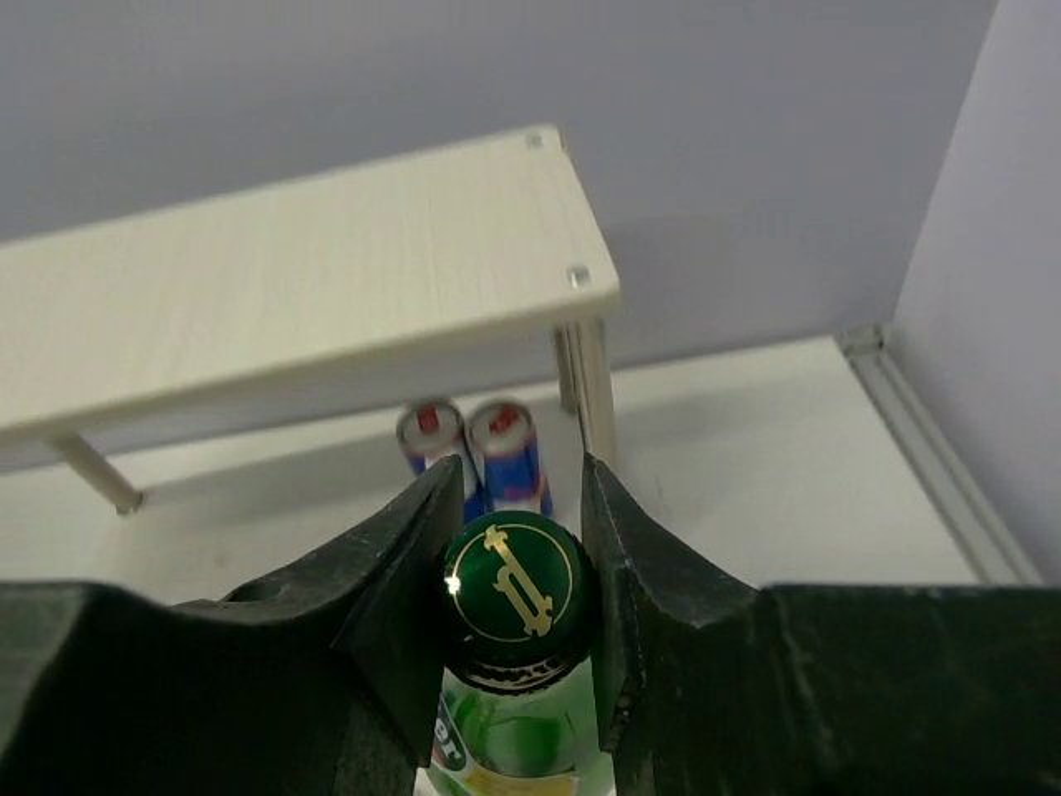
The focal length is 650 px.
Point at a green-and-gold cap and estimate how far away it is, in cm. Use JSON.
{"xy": [521, 596], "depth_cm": 10.1}
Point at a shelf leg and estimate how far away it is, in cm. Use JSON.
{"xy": [75, 451], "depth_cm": 58.4}
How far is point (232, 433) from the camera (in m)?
0.79
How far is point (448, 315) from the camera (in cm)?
34.8
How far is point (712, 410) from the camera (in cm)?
72.9
